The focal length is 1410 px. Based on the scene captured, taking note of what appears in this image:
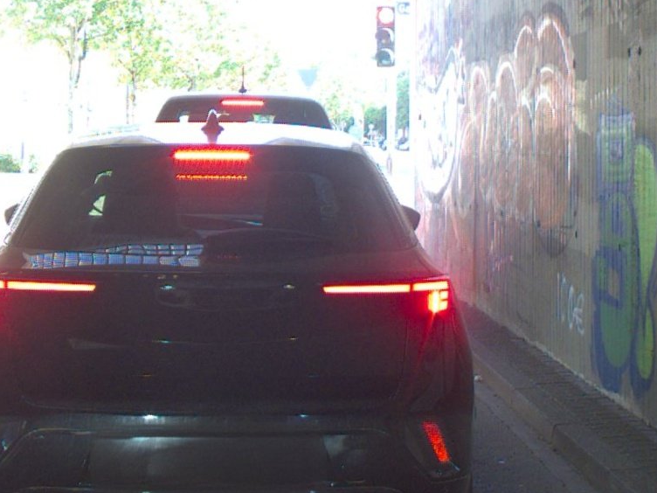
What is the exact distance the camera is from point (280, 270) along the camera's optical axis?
4.17 meters

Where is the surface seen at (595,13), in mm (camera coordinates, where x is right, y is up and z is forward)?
(1576, 1309, 8319)

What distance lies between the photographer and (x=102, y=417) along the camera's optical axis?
416cm

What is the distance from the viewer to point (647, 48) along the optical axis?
24.1 feet

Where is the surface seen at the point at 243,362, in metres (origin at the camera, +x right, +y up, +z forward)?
(-0.26, -0.33, 4.25)

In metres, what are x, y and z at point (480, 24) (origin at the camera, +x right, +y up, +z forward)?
(1.29, 1.78, 11.86)

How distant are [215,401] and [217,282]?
14.4 inches

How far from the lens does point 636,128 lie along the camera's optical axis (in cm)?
760

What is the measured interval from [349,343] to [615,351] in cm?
395

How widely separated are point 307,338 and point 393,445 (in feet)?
1.42

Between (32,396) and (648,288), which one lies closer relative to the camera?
(32,396)

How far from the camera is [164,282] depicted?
4231mm

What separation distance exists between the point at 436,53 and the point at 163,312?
34.1 ft

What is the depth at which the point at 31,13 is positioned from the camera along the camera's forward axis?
52.2 metres

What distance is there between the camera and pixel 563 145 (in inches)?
365

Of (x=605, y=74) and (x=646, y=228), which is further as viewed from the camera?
(x=605, y=74)

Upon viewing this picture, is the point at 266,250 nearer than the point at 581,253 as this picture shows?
Yes

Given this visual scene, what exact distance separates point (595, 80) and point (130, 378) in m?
4.76

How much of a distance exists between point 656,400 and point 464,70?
5835 millimetres

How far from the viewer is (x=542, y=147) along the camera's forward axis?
978cm

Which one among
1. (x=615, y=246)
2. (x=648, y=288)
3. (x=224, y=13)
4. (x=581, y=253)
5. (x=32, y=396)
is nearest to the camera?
(x=32, y=396)

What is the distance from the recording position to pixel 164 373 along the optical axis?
4.29 m

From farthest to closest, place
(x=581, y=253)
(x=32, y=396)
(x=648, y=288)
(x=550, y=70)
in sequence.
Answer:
(x=550, y=70)
(x=581, y=253)
(x=648, y=288)
(x=32, y=396)
